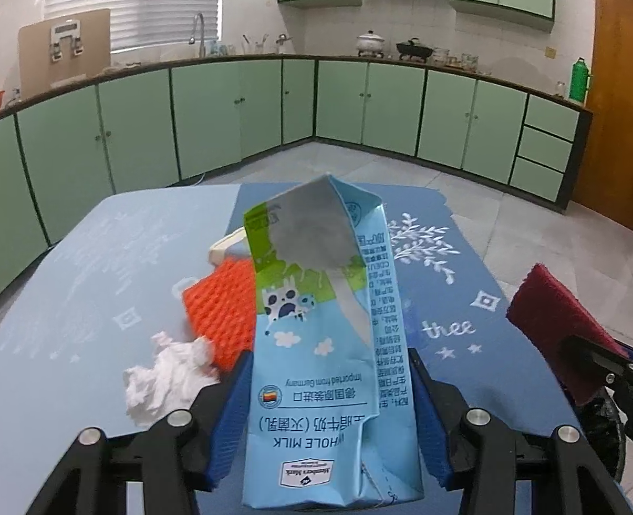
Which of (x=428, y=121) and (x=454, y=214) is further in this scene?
(x=428, y=121)

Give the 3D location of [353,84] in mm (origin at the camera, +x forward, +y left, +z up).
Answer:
(2281, -283, 1368)

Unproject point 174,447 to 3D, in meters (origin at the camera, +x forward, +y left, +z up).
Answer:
(0.061, 0.034, -0.044)

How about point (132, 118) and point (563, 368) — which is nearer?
point (563, 368)

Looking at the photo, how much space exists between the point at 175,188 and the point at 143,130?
129.9 cm

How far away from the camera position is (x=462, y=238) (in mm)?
389

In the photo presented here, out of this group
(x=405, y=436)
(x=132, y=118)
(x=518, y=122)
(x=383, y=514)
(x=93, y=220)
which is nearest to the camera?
(x=405, y=436)

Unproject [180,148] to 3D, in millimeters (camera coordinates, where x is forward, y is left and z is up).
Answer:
(1689, 796, 642)

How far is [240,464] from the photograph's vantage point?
6.41 inches

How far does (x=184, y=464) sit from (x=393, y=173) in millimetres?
2220

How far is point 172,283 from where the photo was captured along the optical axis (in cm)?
30.4

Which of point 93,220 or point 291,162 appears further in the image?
point 291,162

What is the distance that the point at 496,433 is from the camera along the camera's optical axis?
6.2cm

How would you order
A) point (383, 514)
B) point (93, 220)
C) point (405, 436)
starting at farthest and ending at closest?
point (93, 220), point (383, 514), point (405, 436)

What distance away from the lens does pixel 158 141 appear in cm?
154.8

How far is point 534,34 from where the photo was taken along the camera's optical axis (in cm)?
163.6

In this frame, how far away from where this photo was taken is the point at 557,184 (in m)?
1.707

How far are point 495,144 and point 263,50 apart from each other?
6.765 ft

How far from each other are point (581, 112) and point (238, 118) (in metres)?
2.277

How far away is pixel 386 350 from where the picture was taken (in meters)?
0.101

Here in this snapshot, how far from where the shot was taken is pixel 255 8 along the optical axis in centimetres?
215.9

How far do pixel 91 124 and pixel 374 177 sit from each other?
1.698 meters

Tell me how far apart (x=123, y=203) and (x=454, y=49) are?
2745 mm
